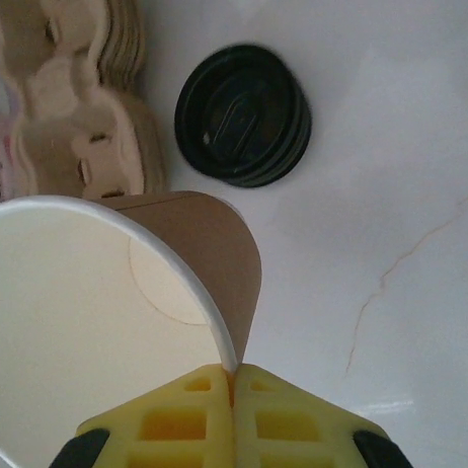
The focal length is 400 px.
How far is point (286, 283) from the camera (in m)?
0.32
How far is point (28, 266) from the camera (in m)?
0.13
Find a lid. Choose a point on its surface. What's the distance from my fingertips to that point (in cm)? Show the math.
Where the fingertips would meet: at (231, 385), depth ~ 9.4 cm
Lid: at (242, 108), depth ~ 28.3 cm
Ahead = object depth - fingertip depth = 28.3 - 9.4 = 18.9 cm
Right of the fingertips ~ 1.0 cm
Down from the fingertips ~ -12.9 cm
Straight-line distance = sqrt(ahead**2 + right**2 + down**2) = sqrt(18.9**2 + 1.0**2 + (-12.9)**2) = 22.9 cm
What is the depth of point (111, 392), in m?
0.14
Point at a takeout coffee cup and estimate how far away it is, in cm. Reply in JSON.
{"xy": [76, 304], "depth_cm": 14.8}
